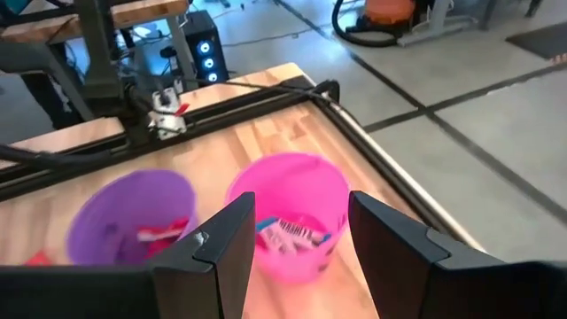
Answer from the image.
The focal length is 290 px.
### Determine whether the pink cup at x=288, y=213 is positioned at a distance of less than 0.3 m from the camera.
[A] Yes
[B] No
B

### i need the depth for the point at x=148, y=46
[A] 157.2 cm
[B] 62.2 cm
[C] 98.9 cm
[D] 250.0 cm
D

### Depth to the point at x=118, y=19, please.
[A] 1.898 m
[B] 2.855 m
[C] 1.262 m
C

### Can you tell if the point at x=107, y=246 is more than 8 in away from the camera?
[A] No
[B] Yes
B

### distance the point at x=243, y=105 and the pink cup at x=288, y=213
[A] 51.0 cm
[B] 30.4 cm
B

